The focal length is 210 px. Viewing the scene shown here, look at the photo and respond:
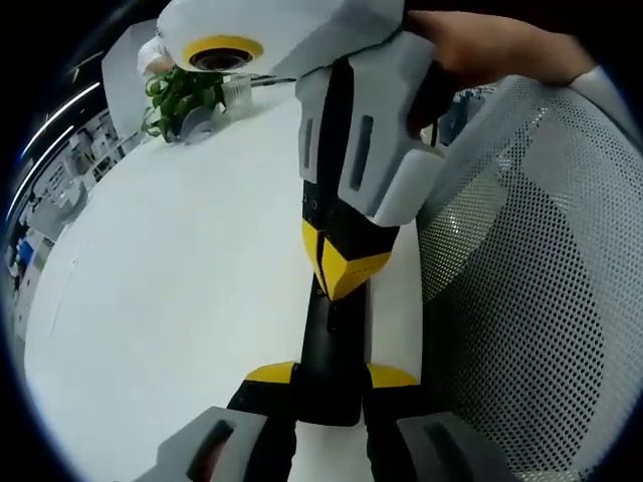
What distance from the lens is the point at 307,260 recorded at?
0.164 meters

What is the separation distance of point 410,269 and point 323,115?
5.06 inches

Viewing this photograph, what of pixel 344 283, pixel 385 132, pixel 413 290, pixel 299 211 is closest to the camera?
pixel 385 132

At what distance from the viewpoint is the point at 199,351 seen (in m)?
0.121

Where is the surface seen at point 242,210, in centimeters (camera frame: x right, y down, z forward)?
(-8.9, -4.2, 19.9)

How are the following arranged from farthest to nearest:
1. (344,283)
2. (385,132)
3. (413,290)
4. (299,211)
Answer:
1. (299,211)
2. (413,290)
3. (344,283)
4. (385,132)

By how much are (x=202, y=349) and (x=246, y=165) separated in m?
0.226

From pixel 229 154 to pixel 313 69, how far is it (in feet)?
0.855

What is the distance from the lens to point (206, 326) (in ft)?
0.434

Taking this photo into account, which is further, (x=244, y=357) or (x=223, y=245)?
(x=223, y=245)

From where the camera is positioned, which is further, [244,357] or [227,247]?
[227,247]

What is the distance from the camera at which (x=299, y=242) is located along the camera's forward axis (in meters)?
0.174

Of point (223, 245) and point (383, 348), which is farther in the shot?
point (223, 245)

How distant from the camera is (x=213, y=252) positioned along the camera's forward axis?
6.70 inches

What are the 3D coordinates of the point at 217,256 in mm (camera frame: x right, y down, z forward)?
(-99, 4, 168)

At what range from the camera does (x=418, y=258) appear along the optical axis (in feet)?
0.547

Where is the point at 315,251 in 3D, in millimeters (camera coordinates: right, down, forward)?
(-8, 0, 117)

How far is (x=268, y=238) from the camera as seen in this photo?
17.7 centimetres

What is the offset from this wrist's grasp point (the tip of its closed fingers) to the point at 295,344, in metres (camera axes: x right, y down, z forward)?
(-0.020, 0.010, 0.004)

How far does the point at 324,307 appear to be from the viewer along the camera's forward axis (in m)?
0.138

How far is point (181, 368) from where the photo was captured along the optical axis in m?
0.112

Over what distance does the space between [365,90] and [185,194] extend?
0.267m

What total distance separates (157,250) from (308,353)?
7.60 inches

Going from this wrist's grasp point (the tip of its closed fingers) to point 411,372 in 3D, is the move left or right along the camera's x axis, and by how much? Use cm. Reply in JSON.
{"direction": "right", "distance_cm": 5.6}

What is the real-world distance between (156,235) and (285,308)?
0.187 m

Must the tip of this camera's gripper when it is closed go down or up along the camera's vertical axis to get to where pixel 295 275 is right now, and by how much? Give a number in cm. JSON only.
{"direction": "up", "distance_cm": 3.3}

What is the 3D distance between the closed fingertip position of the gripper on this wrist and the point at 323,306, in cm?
2.0
